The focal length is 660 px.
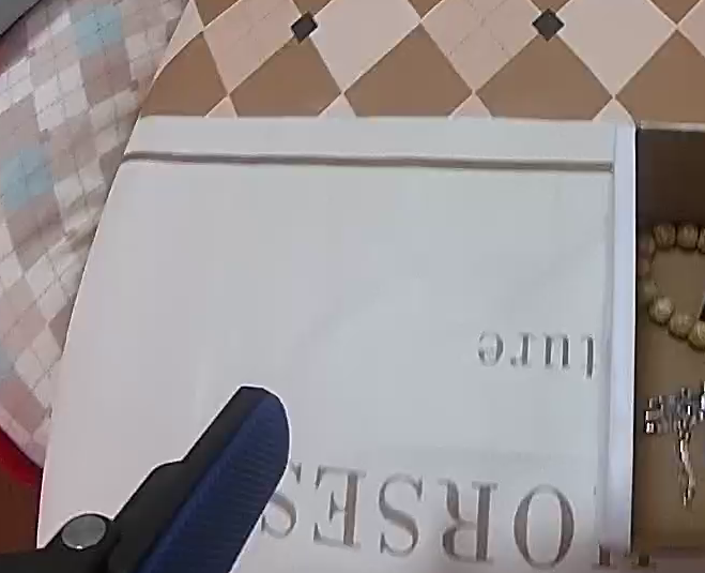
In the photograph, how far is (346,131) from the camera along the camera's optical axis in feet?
0.927

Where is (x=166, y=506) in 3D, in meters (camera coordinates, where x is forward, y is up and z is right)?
(0.087, -0.031, -0.028)

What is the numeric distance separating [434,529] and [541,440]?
0.162ft

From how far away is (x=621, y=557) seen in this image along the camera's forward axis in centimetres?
19.7

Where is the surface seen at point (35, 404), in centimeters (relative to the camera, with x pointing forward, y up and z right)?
(30.1, -6.1, -16.3)

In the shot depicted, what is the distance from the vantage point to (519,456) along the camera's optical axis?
21.9cm

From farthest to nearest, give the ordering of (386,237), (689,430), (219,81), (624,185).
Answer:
(219,81), (386,237), (689,430), (624,185)

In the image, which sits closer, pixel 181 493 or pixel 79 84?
pixel 181 493

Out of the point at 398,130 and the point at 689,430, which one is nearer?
the point at 689,430

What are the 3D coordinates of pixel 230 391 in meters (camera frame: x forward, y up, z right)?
(0.259, -0.042, -0.050)

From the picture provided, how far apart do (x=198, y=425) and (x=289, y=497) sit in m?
0.048

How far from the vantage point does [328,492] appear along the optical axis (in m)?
0.235

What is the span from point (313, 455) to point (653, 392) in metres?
0.125

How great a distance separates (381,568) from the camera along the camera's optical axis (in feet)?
0.724

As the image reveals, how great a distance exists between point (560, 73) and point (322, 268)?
0.131 metres

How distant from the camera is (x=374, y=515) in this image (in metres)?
0.227

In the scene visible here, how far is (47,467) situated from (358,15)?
0.855ft

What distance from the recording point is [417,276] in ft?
0.825

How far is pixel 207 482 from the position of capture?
93 mm

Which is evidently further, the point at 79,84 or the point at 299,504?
the point at 79,84

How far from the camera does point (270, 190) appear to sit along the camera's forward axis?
284 mm

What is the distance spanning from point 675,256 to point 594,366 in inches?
2.05

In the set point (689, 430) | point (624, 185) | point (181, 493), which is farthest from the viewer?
point (689, 430)
